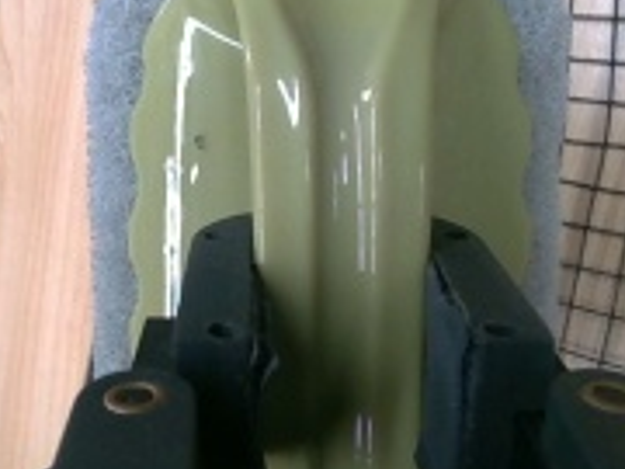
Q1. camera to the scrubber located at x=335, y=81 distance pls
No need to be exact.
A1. Approx. 89 mm

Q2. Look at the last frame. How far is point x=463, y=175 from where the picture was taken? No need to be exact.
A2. Approx. 107 mm

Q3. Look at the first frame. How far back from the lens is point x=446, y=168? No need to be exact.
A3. Approx. 104 mm

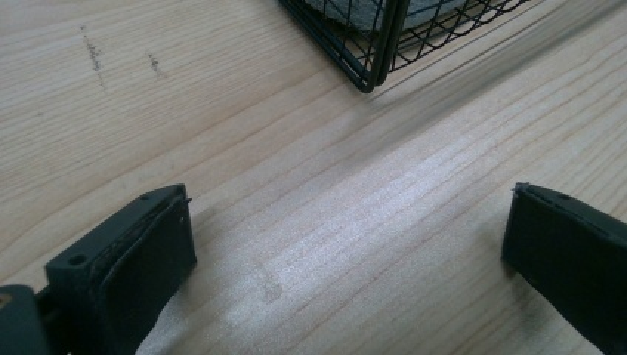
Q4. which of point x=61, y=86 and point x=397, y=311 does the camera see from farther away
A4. Point x=61, y=86

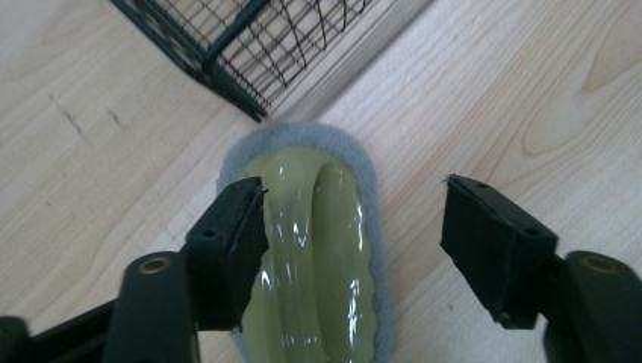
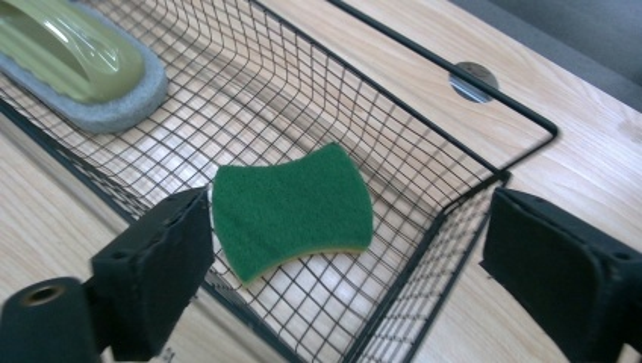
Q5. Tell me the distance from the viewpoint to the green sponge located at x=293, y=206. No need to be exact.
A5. Approx. 214 mm

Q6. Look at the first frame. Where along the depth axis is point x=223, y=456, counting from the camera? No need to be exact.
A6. Approx. 78 mm

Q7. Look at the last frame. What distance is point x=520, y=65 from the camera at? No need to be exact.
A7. Approx. 328 mm

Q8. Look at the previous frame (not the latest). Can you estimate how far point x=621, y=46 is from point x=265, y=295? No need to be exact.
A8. Approx. 208 mm

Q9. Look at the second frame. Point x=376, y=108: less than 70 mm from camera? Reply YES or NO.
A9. NO

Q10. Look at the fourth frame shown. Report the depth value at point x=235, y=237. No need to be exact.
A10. Approx. 203 mm

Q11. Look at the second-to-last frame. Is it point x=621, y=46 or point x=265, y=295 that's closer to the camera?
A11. Point x=265, y=295

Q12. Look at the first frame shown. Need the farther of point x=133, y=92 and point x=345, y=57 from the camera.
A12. Point x=133, y=92

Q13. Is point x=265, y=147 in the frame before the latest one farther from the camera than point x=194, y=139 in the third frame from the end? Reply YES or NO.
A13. YES

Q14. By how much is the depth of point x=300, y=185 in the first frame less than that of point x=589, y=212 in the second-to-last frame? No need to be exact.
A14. 74 mm

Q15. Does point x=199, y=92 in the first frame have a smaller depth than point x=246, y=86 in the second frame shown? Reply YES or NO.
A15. YES

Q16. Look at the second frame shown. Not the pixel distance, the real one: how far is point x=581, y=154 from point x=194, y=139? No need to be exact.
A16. Approx. 136 mm

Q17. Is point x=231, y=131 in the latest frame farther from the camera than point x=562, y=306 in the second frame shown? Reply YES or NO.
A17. YES

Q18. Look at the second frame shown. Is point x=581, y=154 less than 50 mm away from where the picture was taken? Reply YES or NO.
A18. NO

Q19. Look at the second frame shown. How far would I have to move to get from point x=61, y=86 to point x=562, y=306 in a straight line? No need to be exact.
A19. Approx. 178 mm

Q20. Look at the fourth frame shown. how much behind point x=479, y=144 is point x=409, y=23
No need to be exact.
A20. Approx. 52 mm

